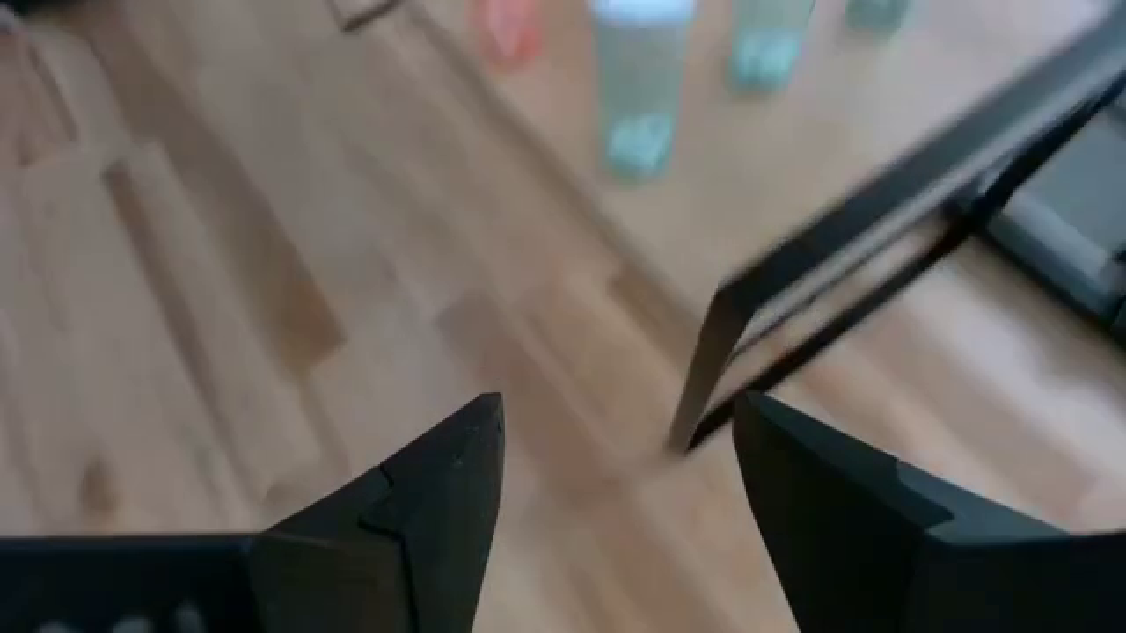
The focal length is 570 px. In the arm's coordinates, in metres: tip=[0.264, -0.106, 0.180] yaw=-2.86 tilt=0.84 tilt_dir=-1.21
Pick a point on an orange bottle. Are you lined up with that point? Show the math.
Orange bottle: pixel (505, 29)
Spot straight below the gripper: (630, 531)
Offset right in the image ≈ -0.038 m
Offset up in the image ≈ 0.147 m
Image right, in the arm's axes = (cos(yaw), sin(yaw)) = (cos(-2.86), sin(-2.86)) = (-0.961, -0.278)
Image up, in the arm's axes = (-sin(yaw), cos(yaw)) = (0.278, -0.961)
Move = offset right · image right + offset up · image up = -0.038 · (-0.961, -0.278) + 0.147 · (0.278, -0.961) = (0.077, -0.131) m
New position = tip + move = (0.264, -0.106) + (0.077, -0.131) = (0.341, -0.237) m
Length of the move = √(0.077² + (-0.131)²) = 0.152 m
Lined up (within 0.02 m)? 0.152 ≥ 0.02, so no
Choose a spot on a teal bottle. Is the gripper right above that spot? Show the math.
Teal bottle: pixel (760, 62)
Spot straight below the gripper: (630, 531)
Offset right in the image ≈ 0.048 m
Offset up in the image ≈ 0.128 m
Image right, in the arm's axes = (cos(yaw), sin(yaw)) = (cos(-2.86), sin(-2.86)) = (-0.961, -0.278)
Image up, in the arm's axes = (-sin(yaw), cos(yaw)) = (0.278, -0.961)
Move = offset right · image right + offset up · image up = 0.048 · (-0.961, -0.278) + 0.128 · (0.278, -0.961) = (-0.011, -0.136) m
New position = tip + move = (0.264, -0.106) + (-0.011, -0.136) = (0.253, -0.242) m
Length of the move = √((-0.011)² + (-0.136)²) = 0.136 m
Lined up (within 0.02 m)? 0.136 ≥ 0.02, so no
